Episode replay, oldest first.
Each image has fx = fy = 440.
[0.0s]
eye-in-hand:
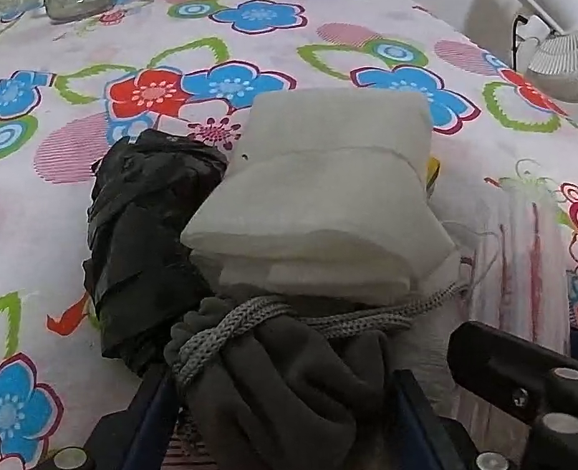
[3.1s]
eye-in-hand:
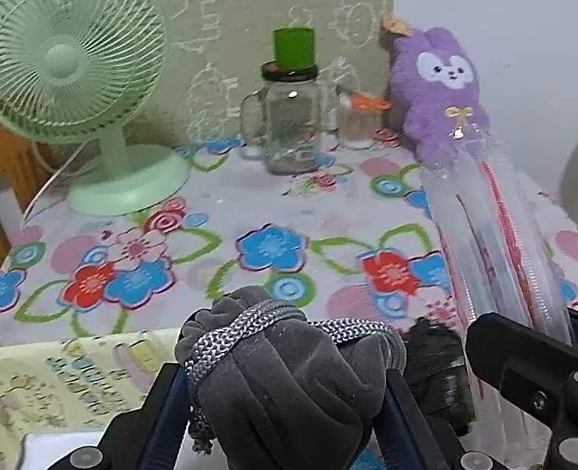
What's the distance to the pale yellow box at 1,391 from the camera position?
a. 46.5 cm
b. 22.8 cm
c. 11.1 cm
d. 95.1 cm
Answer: b.
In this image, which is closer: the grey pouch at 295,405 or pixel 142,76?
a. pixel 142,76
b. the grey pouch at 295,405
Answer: b.
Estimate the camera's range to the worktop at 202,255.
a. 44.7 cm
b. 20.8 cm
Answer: a.
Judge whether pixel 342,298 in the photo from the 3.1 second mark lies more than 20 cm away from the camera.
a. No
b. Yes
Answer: b.
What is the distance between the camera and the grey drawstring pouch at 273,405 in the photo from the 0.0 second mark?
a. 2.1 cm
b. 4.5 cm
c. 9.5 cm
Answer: c.
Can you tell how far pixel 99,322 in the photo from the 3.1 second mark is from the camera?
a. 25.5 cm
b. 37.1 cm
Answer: b.
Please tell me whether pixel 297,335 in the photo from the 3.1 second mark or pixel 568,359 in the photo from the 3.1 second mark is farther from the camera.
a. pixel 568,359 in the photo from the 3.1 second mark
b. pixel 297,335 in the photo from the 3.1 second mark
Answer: b.
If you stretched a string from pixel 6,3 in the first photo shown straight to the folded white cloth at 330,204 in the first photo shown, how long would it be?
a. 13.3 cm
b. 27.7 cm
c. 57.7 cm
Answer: c.
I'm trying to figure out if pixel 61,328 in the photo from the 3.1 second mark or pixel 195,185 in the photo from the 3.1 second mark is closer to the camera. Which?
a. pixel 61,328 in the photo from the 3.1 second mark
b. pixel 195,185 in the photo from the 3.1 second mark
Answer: a.
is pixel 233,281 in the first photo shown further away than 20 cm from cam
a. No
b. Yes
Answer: a.
